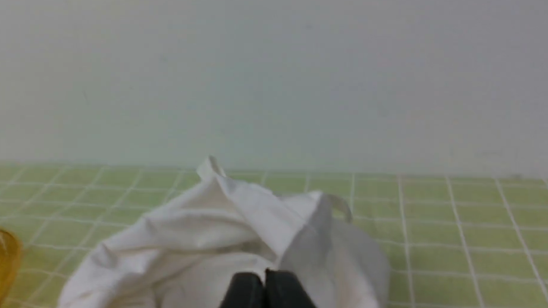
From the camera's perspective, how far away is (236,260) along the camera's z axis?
0.417 meters

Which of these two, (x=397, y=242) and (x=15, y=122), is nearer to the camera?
(x=397, y=242)

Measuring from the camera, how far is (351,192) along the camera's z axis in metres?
0.560

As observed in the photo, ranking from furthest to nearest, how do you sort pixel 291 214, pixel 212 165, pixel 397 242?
1. pixel 212 165
2. pixel 397 242
3. pixel 291 214

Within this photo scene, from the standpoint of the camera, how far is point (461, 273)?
432 mm

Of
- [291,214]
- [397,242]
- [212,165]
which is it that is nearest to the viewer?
[291,214]

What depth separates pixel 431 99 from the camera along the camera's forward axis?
1.766 feet

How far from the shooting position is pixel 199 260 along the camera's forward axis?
41.1 centimetres

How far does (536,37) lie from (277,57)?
0.232 metres

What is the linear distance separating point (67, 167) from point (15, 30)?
0.169m

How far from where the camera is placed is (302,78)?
21.62 inches

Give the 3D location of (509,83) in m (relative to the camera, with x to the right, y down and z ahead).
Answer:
(0.218, -0.065, 0.518)

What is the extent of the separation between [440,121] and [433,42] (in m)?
0.083

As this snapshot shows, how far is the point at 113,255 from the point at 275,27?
0.901 ft

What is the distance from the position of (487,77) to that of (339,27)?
14.5cm

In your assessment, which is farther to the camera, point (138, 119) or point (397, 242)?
point (138, 119)

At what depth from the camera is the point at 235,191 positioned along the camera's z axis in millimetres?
369

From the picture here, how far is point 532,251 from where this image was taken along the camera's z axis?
45.6 cm

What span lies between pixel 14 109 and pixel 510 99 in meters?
0.538

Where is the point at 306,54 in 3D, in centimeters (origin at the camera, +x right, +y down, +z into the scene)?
(3.2, -9.8, 53.6)

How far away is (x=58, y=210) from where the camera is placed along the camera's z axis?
1.811ft

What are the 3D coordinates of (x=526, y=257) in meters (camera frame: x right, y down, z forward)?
(0.204, 0.084, 0.448)
